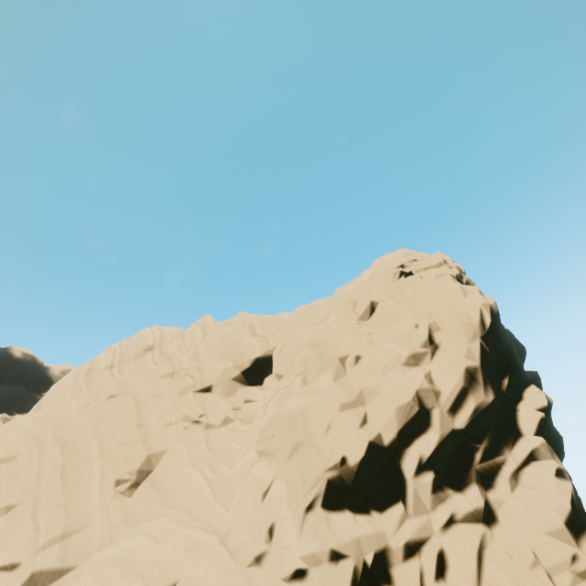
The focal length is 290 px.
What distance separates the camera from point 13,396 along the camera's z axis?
65.2 metres

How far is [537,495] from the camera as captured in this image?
973cm

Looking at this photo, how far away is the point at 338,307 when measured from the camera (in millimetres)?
16375

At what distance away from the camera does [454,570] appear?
28.5 ft

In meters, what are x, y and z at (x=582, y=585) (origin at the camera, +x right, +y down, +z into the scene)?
(8.37, 8.45, 8.46)

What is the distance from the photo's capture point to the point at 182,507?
11.7 meters

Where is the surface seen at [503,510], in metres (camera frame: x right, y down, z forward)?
(7.04, 7.29, 9.82)

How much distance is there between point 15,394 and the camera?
6594 cm

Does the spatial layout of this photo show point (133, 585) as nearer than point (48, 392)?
Yes

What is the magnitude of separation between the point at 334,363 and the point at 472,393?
5.26m

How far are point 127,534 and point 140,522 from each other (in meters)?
0.59

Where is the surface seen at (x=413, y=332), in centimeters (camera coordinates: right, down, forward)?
(514, 170, 1251)

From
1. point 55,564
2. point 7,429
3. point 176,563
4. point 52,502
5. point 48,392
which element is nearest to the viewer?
point 176,563

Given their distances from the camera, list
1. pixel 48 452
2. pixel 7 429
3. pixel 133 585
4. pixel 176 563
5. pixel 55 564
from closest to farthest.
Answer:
pixel 133 585 → pixel 176 563 → pixel 55 564 → pixel 48 452 → pixel 7 429

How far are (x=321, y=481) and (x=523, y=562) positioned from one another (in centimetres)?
624

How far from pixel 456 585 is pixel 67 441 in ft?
58.0

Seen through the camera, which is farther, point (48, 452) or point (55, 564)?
point (48, 452)

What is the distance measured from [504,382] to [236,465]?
11823 mm

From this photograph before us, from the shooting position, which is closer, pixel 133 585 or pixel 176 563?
pixel 133 585

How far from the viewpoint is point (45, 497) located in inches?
486

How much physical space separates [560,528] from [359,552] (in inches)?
253

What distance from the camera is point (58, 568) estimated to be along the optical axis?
10.0 m

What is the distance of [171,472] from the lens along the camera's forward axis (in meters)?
13.9
